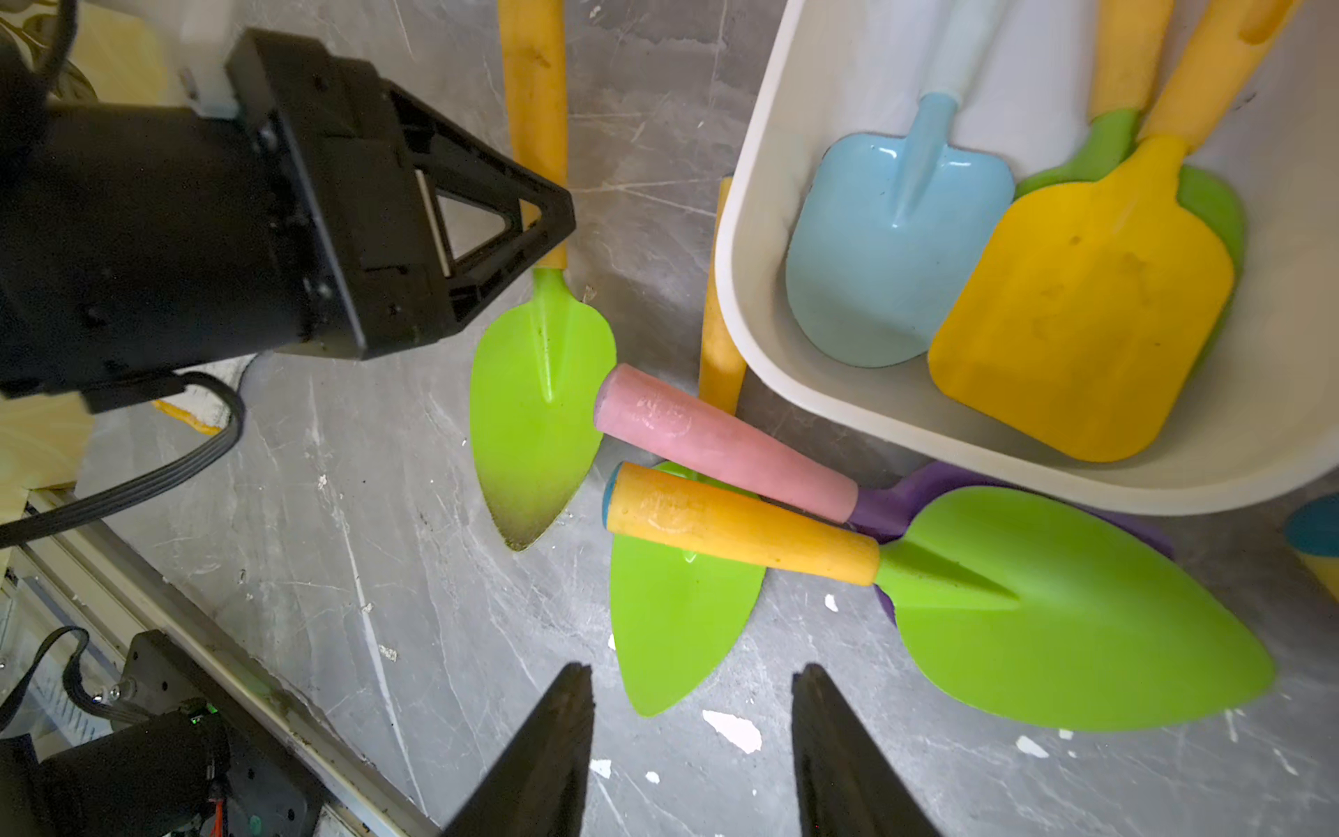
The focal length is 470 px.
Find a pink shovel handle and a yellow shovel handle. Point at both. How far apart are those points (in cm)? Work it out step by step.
Pink shovel handle: pixel (648, 413), depth: about 16.8 cm
Yellow shovel handle: pixel (537, 62), depth: about 18.1 cm
Offset in the image plane: about 13.4 cm
Depth offset = 18.1 - 16.8 = 1.3 cm
Distance = sqrt(offset in the image plane^2 + depth offset^2) = sqrt(13.4^2 + 1.3^2) = 13.5 cm
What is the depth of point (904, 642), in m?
0.177
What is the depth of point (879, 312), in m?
0.189
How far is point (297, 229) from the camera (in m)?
0.120
